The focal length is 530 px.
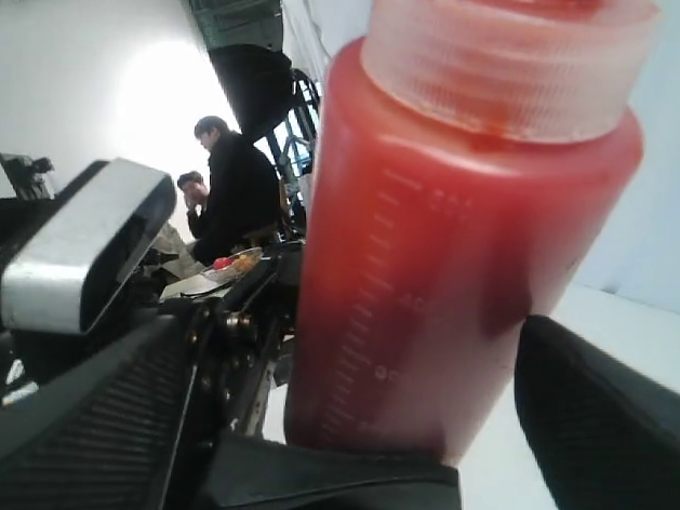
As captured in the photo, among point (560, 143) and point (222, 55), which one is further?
point (222, 55)

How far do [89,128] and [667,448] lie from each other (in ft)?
13.031

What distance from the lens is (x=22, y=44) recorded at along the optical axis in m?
3.275

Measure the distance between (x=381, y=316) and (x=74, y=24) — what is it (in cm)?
397.3

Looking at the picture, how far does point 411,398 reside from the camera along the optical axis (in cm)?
13.4

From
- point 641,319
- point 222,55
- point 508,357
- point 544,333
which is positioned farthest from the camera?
point 222,55

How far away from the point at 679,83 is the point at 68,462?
69.6 centimetres

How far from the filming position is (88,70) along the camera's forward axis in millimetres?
3473

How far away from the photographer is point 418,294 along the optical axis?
0.360 ft

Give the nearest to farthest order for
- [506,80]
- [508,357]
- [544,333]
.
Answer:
1. [506,80]
2. [544,333]
3. [508,357]

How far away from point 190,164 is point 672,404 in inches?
158.28

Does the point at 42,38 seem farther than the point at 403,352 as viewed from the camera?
Yes

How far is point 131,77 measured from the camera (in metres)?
3.600

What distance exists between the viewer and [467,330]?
0.382ft

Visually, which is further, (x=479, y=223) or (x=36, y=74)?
(x=36, y=74)

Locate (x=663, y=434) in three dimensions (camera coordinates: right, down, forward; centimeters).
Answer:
(4.2, 2.3, 7.1)

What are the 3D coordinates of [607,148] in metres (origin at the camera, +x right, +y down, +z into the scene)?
(0.046, -0.018, 0.092)

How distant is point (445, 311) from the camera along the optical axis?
0.367 ft

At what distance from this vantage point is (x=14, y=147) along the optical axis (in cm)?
337.2

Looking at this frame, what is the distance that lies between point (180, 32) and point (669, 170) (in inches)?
145.09

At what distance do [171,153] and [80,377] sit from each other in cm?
397.0

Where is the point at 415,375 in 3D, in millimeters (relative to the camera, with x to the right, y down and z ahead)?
(18, 29, 128)

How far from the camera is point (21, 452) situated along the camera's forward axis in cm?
6.5
